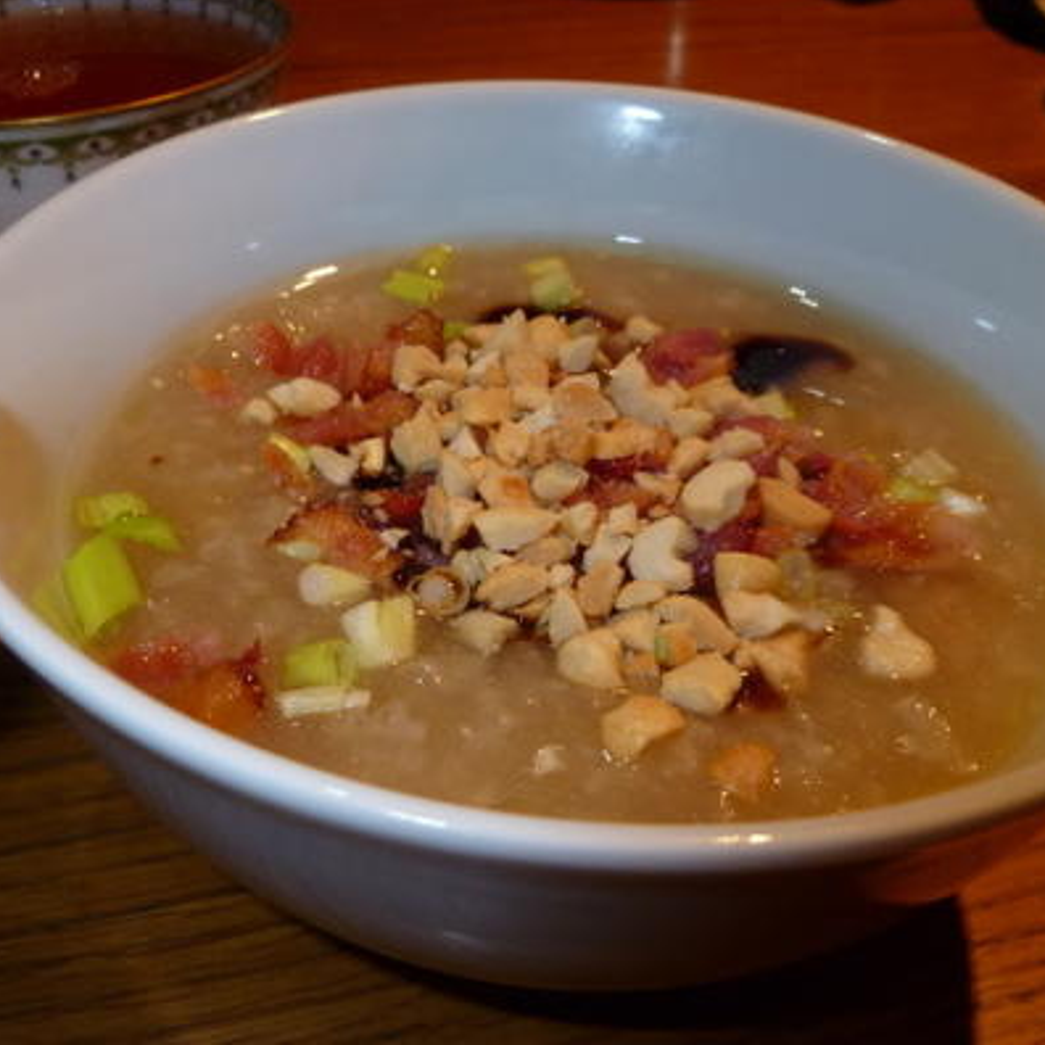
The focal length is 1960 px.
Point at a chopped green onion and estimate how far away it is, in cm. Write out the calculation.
Position in the image: (101, 584)
Opposite edges: (96, 637), (101, 534)
Apparent span = √((101 - 96)² + (637 - 534)²) = 103 px
True span ≈ 1.2 cm
Depth = focal length × true span / apparent span = 1960 × 1.2 / 103 = 22.8 cm
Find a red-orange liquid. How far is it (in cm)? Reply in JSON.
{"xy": [38, 69], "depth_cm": 32.7}
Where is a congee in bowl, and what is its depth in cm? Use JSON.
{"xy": [579, 544], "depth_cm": 23.2}
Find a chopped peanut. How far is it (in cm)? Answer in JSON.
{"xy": [637, 727], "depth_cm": 21.0}
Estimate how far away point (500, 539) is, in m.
0.229
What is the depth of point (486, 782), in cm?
20.9
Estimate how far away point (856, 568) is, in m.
0.236
